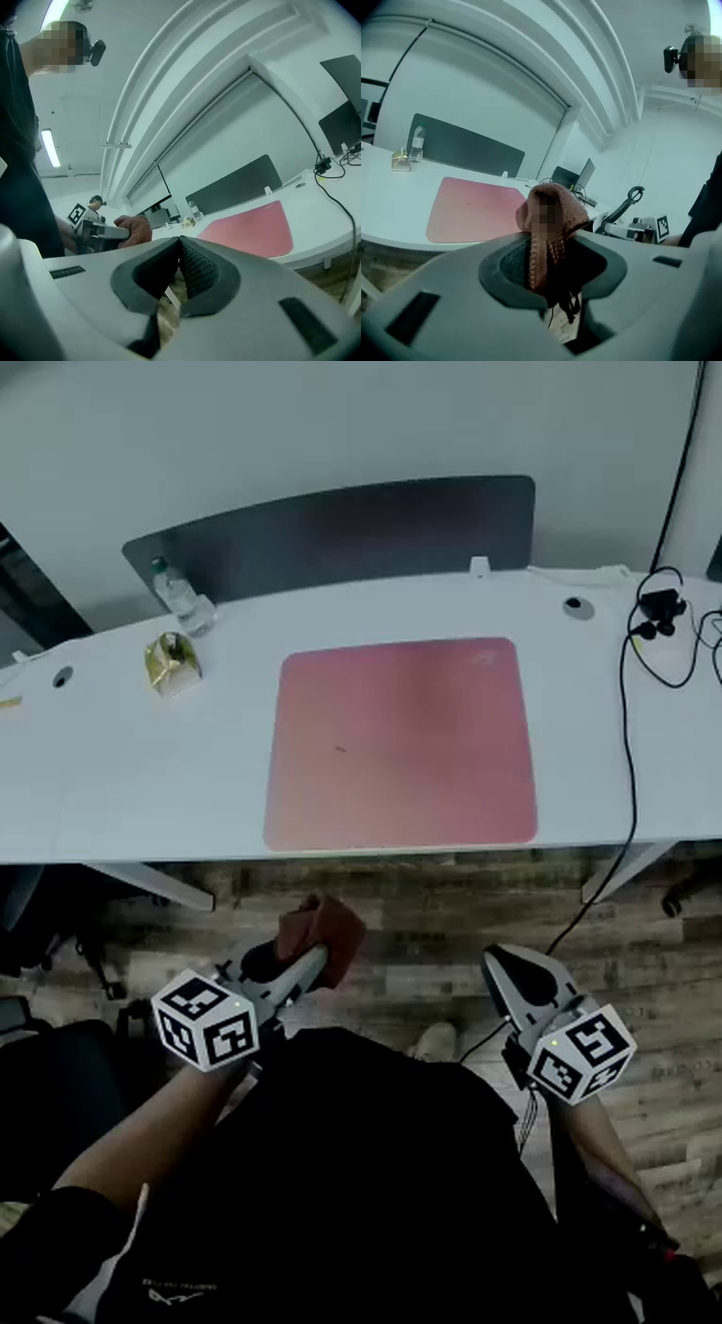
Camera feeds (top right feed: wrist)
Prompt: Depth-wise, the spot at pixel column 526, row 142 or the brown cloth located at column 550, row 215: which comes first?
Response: The brown cloth located at column 550, row 215.

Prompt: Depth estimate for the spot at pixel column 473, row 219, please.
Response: 31.0 cm.

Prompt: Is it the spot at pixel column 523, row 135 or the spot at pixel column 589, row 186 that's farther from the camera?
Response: The spot at pixel column 589, row 186.

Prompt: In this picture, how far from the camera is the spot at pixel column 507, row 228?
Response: 33.8 cm.

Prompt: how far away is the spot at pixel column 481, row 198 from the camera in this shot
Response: 44.2 cm.

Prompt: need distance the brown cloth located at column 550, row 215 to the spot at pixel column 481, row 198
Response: 45.1 cm.

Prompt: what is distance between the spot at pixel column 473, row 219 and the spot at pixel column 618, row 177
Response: 199.1 cm.

